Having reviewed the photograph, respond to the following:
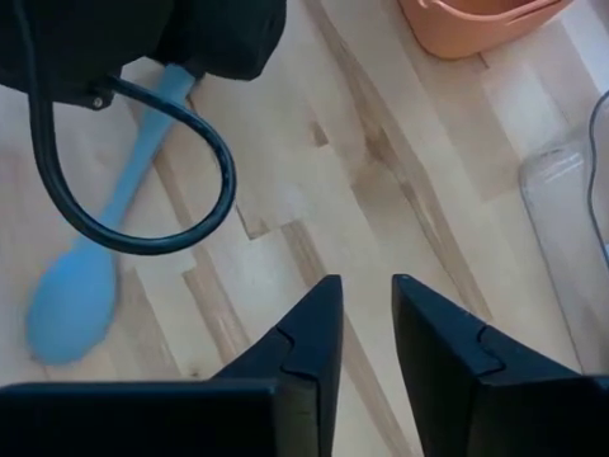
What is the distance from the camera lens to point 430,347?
78mm

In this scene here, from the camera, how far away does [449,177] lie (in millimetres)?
319

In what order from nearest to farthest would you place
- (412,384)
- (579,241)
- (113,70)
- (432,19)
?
1. (412,384)
2. (113,70)
3. (432,19)
4. (579,241)

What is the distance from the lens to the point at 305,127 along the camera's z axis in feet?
1.076

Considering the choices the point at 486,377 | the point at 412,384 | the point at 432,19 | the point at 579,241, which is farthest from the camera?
the point at 579,241

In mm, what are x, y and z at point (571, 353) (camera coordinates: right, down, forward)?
(205, 96, 301)

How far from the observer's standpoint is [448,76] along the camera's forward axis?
326 mm

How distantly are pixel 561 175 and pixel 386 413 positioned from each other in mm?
230

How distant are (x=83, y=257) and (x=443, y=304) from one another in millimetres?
307

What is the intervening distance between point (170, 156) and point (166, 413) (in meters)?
0.317

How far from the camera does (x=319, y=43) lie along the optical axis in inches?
13.15

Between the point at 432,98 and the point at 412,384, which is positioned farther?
the point at 432,98

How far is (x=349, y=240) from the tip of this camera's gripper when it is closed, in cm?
21.1

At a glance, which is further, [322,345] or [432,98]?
[432,98]

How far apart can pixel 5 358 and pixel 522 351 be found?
1.217 feet

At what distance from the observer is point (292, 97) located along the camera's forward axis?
0.331 meters

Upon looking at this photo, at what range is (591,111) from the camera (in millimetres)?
318

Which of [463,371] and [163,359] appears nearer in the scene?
[463,371]

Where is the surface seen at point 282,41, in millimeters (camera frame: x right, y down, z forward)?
(-17, -151, 335)

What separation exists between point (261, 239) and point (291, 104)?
109mm

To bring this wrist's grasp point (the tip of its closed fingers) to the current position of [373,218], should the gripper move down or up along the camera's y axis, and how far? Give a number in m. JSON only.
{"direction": "up", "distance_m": 0.026}

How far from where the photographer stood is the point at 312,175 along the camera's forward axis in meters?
0.324

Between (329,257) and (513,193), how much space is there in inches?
6.03

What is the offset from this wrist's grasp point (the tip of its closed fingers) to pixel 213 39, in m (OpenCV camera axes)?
(-0.069, -0.123, 0.126)

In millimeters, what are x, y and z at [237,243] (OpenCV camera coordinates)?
(-50, 11, 322)

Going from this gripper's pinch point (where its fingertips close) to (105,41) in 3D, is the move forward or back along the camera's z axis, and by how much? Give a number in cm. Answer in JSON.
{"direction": "forward", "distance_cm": 5.2}

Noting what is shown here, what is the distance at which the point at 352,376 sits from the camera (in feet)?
1.011
